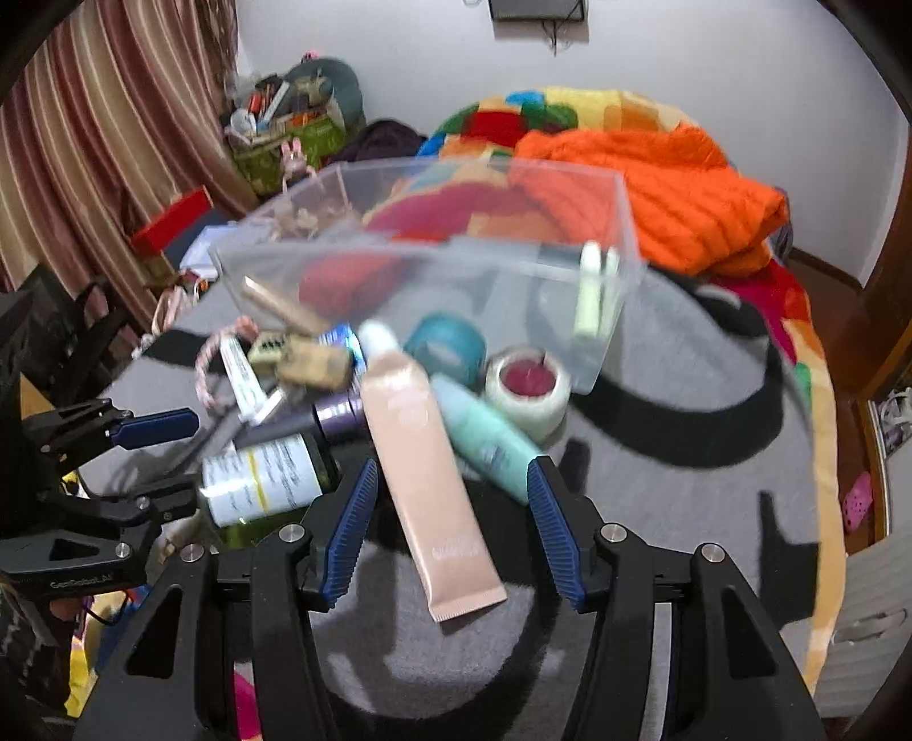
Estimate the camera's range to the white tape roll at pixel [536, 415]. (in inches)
5.6 inches
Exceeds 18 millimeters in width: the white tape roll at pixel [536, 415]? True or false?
true
